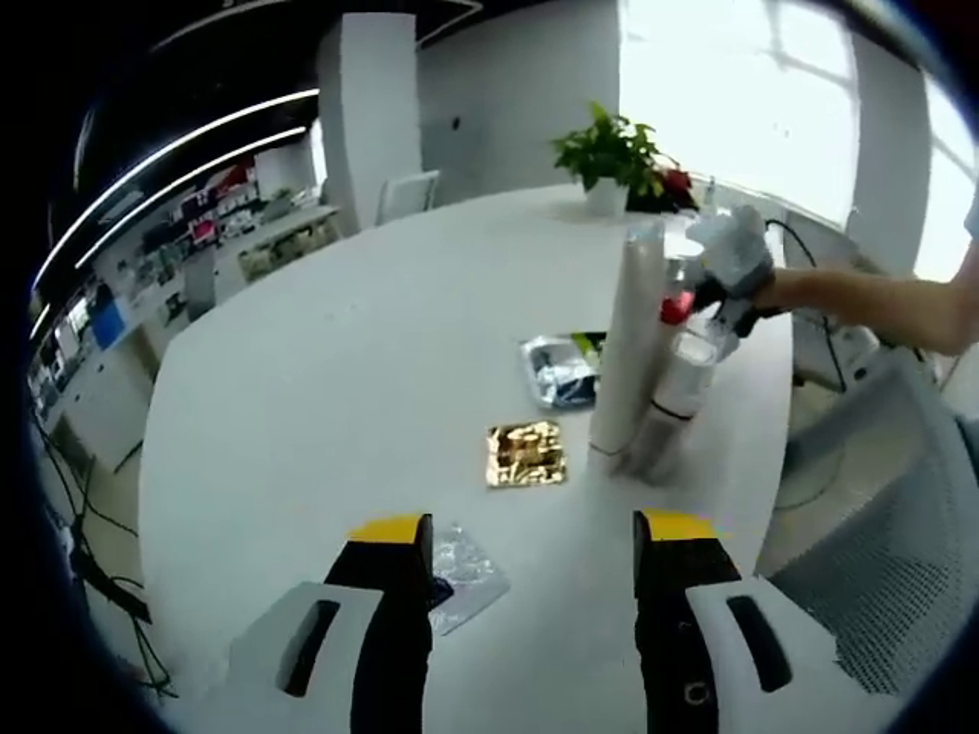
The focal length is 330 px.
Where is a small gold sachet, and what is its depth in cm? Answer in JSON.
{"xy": [525, 454], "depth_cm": 26.0}
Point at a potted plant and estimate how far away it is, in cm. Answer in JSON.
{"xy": [612, 152], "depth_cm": 77.8}
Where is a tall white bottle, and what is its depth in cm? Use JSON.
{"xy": [629, 346], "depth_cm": 15.7}
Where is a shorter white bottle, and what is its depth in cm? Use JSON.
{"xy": [681, 375], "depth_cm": 16.5}
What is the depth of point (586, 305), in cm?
45.0
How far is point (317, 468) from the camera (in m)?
0.245
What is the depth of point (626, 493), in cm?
22.9
